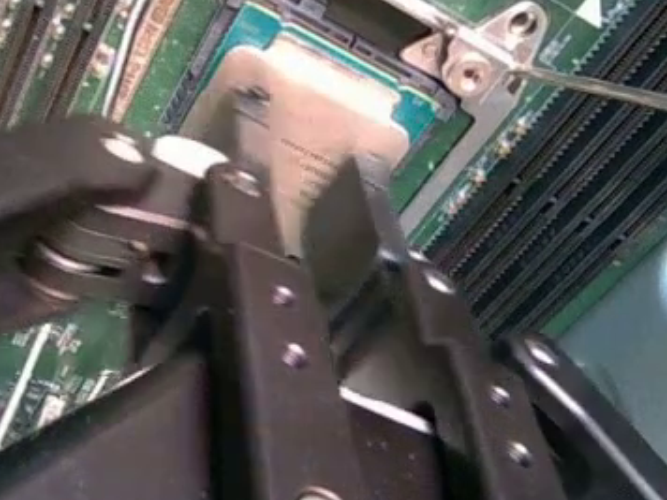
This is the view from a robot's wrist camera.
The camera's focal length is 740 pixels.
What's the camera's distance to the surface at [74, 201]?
It's roughly 94 mm from the lens.

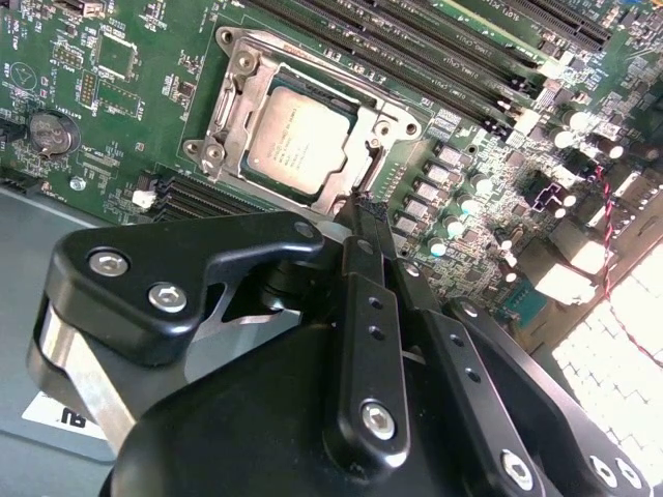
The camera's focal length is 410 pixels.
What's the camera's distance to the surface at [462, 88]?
It's roughly 184 mm from the lens.

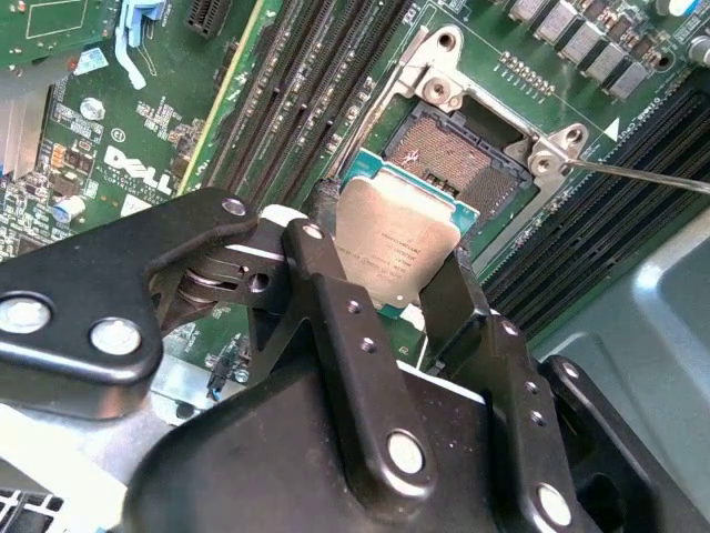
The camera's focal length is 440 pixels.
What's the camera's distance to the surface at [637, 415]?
It's roughly 154 mm from the lens.

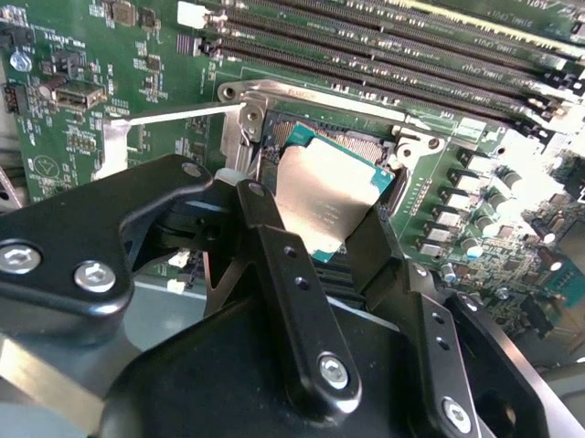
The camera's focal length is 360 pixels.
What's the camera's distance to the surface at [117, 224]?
It's roughly 77 mm from the lens.

